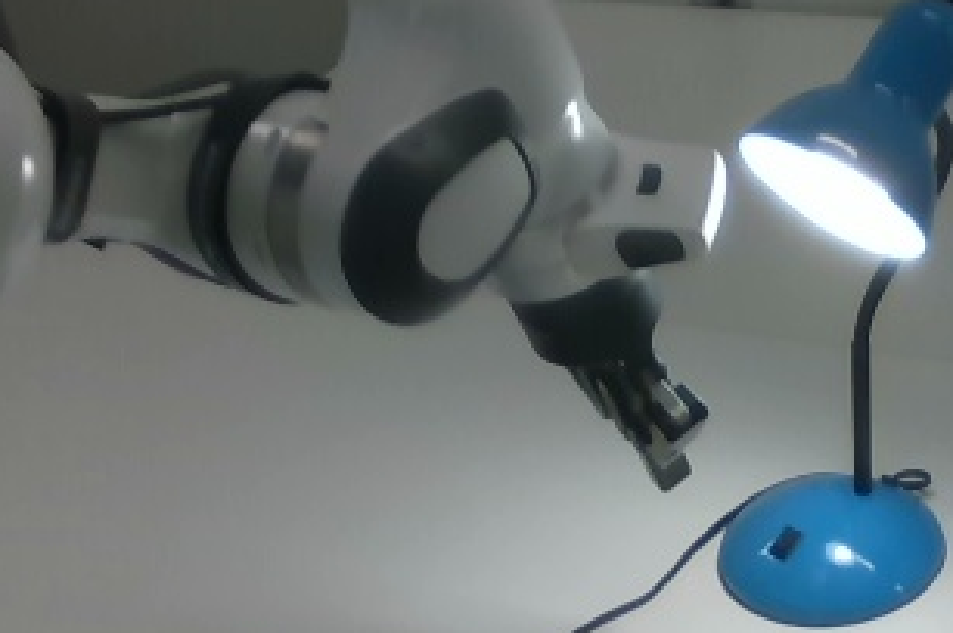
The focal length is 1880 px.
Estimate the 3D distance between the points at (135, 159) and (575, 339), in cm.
23.4
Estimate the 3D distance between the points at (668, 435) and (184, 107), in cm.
28.9
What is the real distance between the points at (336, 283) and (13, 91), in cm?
18.9
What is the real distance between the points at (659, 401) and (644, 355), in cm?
2.6
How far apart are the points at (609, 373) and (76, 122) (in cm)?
31.0
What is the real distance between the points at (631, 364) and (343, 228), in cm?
21.7
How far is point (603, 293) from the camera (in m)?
0.926
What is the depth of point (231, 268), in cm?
84.4
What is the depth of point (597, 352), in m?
0.947
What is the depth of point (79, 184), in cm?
79.0
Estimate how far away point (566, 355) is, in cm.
95.0
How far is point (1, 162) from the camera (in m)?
0.622
